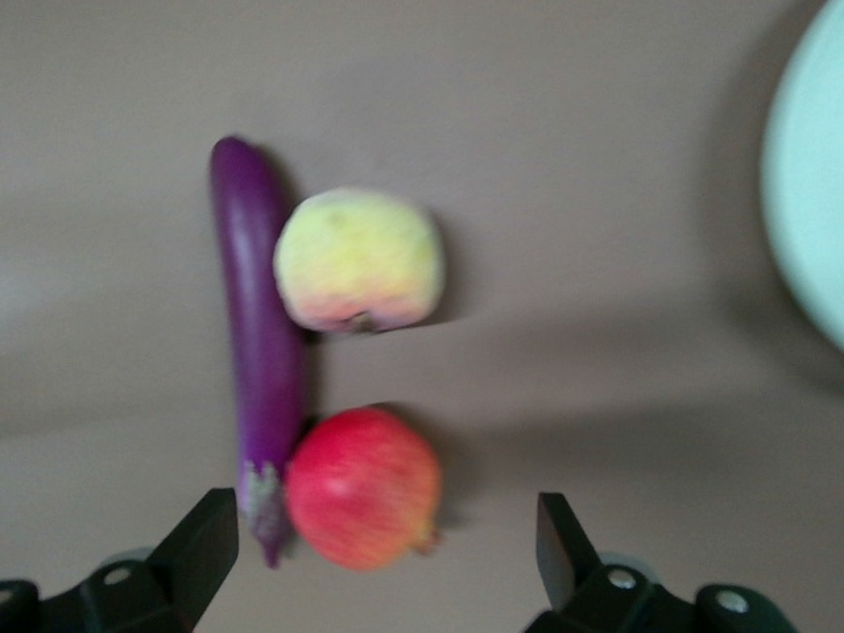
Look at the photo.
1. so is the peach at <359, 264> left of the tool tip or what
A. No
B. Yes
B.
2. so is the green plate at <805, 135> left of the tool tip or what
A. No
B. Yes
A.
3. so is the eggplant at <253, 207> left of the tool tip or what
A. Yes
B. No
A.
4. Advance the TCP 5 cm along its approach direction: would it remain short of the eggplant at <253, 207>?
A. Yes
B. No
A.
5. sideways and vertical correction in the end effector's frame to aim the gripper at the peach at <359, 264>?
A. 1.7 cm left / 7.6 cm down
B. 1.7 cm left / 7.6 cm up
B.
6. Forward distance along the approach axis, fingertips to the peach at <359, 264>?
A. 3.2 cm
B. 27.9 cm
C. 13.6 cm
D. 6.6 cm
D.
